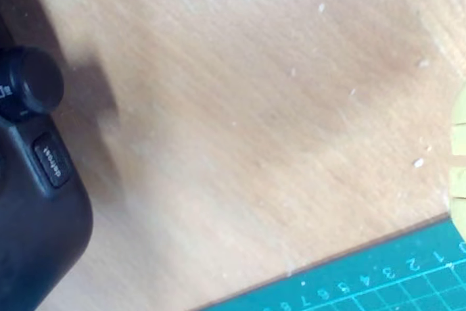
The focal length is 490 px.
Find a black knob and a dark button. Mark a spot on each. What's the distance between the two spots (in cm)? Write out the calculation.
Black knob: pixel (25, 83), depth ≈ 23.9 cm
Dark button: pixel (48, 147), depth ≈ 27.1 cm
Offset in the image plane ≈ 3.0 cm
Depth offset = 27.1 - 23.9 = 3.2 cm
Total distance = √(offset in the image plane² + depth offset²) = √(3.0² + 3.2²) = 4.4 cm
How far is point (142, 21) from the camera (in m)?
0.271
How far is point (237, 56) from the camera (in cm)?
25.9
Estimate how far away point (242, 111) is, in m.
0.273
